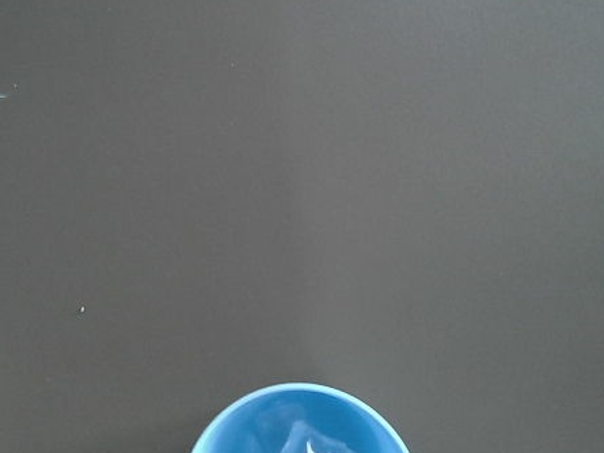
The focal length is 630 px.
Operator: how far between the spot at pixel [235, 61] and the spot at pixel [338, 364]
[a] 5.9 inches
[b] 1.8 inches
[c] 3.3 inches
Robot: a
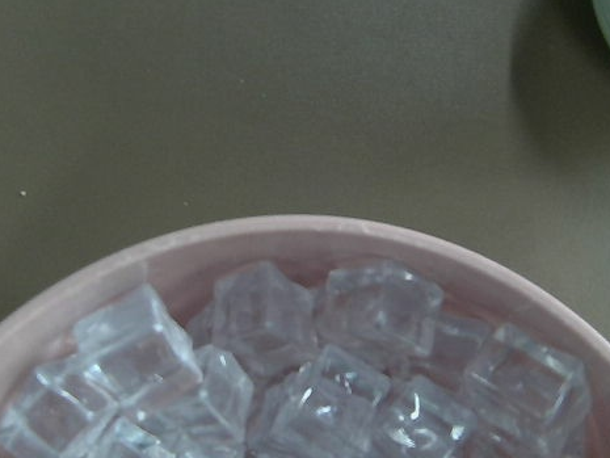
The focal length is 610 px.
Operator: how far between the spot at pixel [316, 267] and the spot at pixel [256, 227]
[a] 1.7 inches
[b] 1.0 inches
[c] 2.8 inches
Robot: b
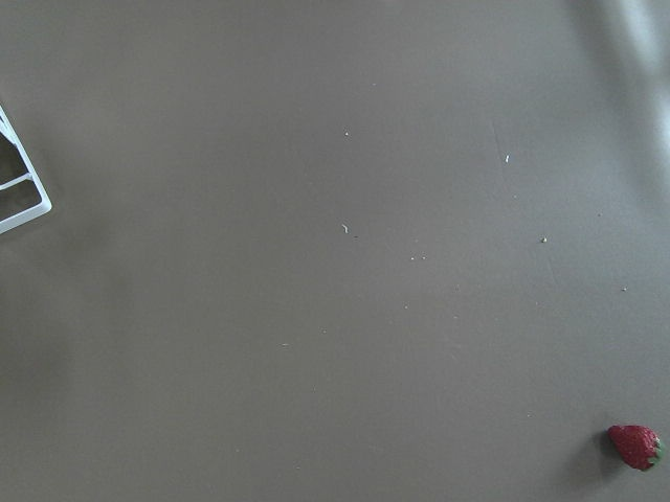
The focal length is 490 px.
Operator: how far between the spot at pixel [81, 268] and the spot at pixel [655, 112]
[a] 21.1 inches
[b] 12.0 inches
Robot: a
